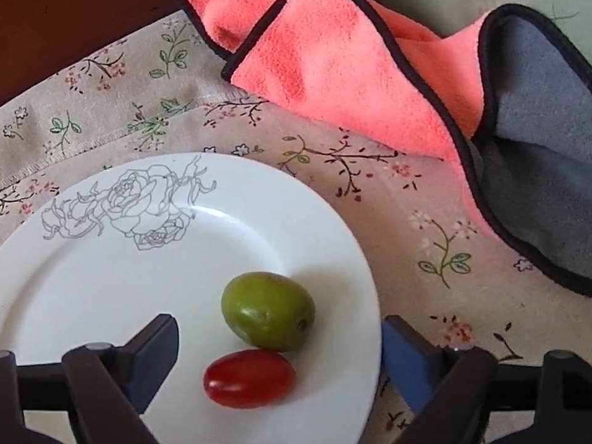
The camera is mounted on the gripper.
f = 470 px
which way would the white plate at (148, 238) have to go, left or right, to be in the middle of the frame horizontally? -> Right.
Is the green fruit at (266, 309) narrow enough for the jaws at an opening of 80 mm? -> Yes.
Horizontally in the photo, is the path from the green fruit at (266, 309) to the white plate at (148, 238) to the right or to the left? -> Left.
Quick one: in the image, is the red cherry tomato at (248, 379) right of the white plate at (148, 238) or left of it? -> Right.
